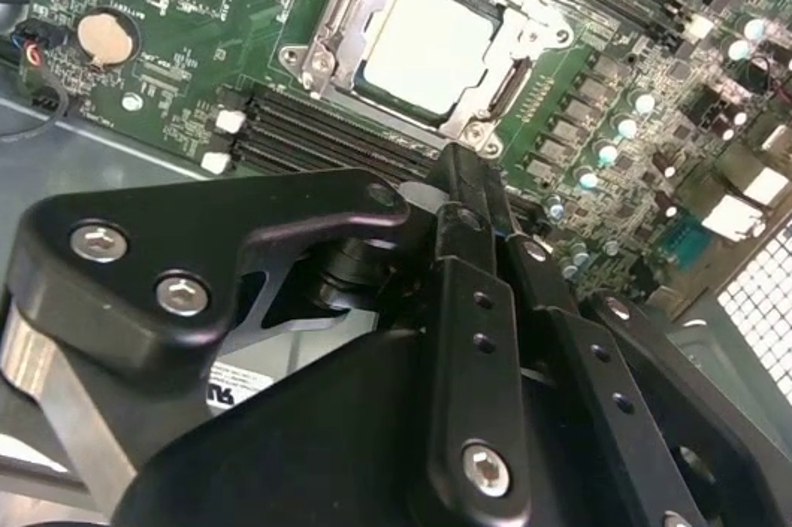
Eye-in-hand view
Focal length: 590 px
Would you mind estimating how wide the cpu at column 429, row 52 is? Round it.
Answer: Roughly 4 cm.
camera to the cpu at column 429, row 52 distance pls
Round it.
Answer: The cpu at column 429, row 52 sits about 23 cm away.
